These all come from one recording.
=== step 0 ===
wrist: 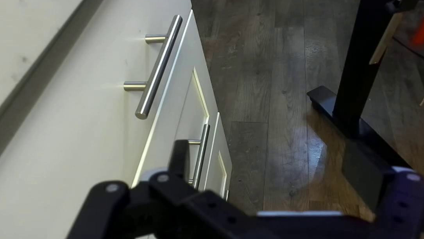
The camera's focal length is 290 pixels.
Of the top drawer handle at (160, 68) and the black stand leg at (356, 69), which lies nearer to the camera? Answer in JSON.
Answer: {"value": "top drawer handle"}
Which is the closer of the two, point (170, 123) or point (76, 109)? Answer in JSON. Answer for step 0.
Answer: {"value": "point (76, 109)"}
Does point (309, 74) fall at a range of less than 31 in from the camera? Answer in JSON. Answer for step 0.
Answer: {"value": false}
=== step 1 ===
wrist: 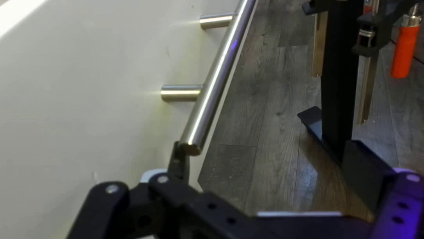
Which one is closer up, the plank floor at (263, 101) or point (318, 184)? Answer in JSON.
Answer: {"value": "point (318, 184)"}
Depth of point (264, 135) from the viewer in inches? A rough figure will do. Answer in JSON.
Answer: {"value_in": 44}
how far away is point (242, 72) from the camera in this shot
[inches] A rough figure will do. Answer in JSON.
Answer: {"value_in": 55}
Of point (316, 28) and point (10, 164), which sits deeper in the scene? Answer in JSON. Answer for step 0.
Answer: {"value": "point (316, 28)"}
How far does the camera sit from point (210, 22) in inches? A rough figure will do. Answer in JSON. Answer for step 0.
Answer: {"value_in": 65}
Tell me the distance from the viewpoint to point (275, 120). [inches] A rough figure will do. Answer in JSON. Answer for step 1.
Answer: {"value_in": 45}
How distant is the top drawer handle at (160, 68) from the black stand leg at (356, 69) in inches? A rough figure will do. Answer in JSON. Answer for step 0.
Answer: {"value_in": 27}
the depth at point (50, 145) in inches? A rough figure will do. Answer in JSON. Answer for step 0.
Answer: {"value_in": 8}
